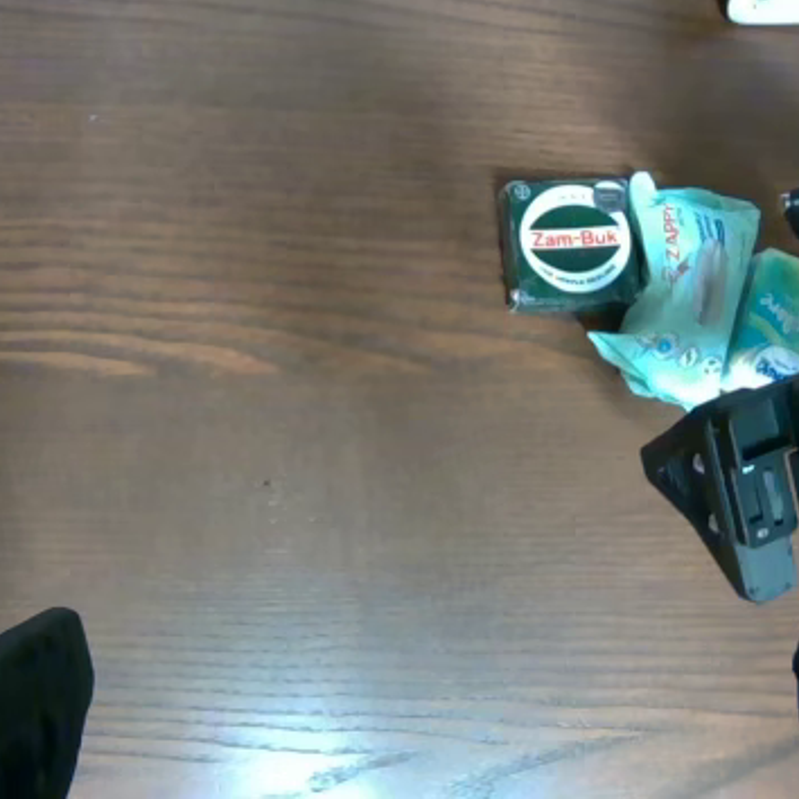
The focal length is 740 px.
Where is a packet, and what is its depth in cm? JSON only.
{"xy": [664, 350], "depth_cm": 34.6}
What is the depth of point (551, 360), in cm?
37.8
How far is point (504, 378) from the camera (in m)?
0.374
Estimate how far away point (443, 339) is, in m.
0.374
